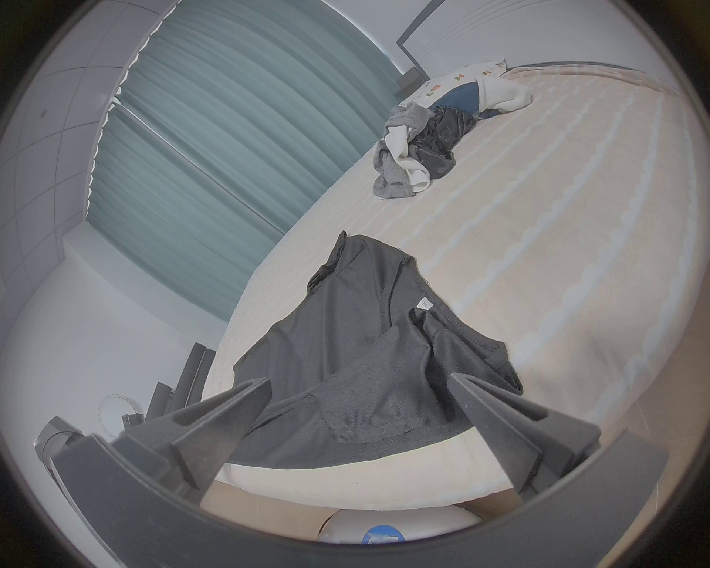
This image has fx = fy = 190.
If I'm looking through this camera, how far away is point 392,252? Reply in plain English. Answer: The depth is 30 cm.
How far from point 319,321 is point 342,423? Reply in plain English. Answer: ~19 cm
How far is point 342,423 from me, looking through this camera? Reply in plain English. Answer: Roughly 17 cm.
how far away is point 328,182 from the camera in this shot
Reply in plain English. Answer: 147 cm, roughly.
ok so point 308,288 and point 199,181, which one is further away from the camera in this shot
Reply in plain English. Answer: Point 199,181 sits farther back.
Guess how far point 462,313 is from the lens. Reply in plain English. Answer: 17 cm, roughly.
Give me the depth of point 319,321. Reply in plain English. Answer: Point 319,321 sits about 34 cm away.
